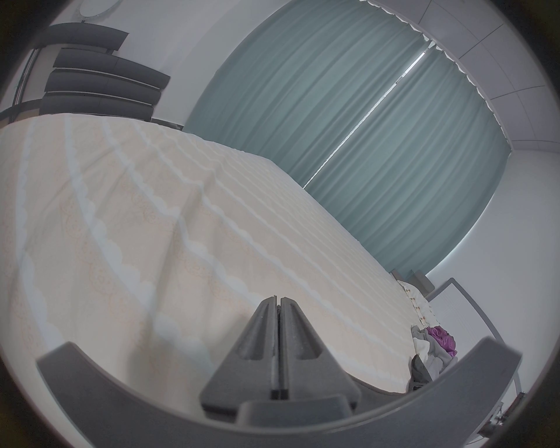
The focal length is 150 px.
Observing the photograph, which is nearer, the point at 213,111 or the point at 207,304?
the point at 207,304

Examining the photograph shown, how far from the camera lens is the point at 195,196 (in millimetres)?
199

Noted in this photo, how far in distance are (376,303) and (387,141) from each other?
52.31 inches

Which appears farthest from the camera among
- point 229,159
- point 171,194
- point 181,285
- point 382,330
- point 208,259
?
point 229,159

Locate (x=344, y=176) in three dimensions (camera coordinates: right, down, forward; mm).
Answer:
(563, -412, 1233)

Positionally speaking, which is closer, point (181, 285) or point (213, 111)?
point (181, 285)

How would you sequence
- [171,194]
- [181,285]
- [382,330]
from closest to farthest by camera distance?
[181,285] < [171,194] < [382,330]

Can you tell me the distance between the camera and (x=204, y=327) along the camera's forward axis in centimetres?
9.2

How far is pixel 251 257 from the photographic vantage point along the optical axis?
0.624ft

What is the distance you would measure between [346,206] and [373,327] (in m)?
1.183

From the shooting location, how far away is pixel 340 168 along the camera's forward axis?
48.12 inches

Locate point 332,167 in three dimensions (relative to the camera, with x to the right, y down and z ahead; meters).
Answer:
(0.463, -0.494, 1.238)

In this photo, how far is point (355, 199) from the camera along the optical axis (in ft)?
4.136

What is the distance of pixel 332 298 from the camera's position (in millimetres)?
242

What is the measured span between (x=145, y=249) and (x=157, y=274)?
0.026m

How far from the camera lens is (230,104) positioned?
1292 millimetres

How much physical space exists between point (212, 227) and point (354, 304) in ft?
1.022

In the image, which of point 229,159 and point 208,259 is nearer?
point 208,259

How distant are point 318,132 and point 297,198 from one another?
88.4 centimetres

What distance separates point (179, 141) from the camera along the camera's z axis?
0.974ft

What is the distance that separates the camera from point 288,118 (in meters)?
1.207

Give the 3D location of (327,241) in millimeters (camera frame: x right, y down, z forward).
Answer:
(159, 58, 490)

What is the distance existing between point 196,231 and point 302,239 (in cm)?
24.3
